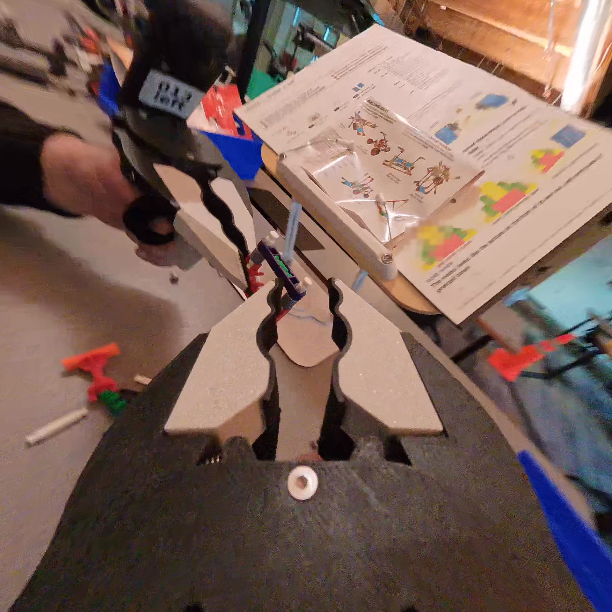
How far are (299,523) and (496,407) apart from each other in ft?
2.05

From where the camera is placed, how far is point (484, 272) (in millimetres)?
250

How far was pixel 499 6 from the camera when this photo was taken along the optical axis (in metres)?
4.02

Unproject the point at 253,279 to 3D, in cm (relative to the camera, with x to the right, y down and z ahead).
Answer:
(-3.7, -1.9, 17.9)

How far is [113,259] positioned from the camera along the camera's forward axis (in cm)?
31.5

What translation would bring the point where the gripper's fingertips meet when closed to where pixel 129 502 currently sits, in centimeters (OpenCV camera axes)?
(-3.5, 5.3, -10.3)

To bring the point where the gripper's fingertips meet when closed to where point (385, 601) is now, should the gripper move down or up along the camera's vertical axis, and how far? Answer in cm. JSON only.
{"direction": "down", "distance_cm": 5.7}

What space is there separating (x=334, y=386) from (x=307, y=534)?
40mm

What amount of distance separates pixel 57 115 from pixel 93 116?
0.255 feet

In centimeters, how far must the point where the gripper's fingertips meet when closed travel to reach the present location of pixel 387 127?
28.8

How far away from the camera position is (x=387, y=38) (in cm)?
40.2

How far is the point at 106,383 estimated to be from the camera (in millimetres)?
211

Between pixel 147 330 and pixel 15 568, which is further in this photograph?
pixel 147 330

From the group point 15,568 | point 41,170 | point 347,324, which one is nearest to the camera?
point 347,324

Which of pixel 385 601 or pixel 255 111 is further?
pixel 255 111

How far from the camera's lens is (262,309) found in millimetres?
105

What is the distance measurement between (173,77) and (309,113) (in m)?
0.24

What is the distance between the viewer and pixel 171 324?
0.964ft

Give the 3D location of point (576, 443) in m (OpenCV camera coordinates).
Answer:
(2.625, 1.338, 2.492)

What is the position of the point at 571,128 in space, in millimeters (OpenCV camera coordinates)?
(301, -200, 290)

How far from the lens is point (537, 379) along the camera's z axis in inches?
123.18

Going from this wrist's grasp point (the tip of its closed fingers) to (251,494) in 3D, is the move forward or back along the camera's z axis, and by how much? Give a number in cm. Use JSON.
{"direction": "back", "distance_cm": 10.5}

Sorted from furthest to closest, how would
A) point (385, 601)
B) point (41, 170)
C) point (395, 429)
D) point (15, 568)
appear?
point (41, 170)
point (15, 568)
point (395, 429)
point (385, 601)

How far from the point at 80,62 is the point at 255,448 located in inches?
43.24

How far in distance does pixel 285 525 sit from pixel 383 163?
0.35 metres

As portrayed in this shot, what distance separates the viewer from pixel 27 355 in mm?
211
